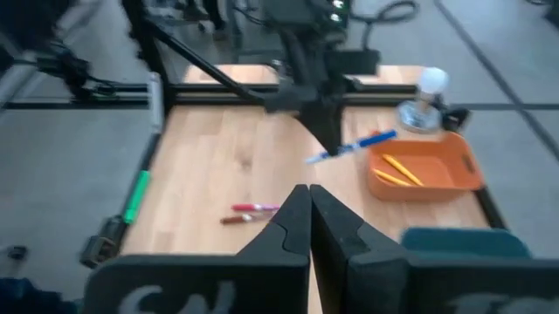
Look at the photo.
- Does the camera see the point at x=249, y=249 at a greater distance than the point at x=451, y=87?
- no
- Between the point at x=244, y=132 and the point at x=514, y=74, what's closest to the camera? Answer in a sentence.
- Of the point at x=244, y=132 and the point at x=514, y=74, the lower depth value goes to the point at x=244, y=132.
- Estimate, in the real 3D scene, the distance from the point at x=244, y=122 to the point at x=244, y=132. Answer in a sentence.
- The distance of the point at x=244, y=122 from the point at x=244, y=132 is about 1.4 inches.
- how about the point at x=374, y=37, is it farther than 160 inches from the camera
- no
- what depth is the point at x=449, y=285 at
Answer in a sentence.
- The camera's distance to the point at x=449, y=285 comes out to 1.3 inches.
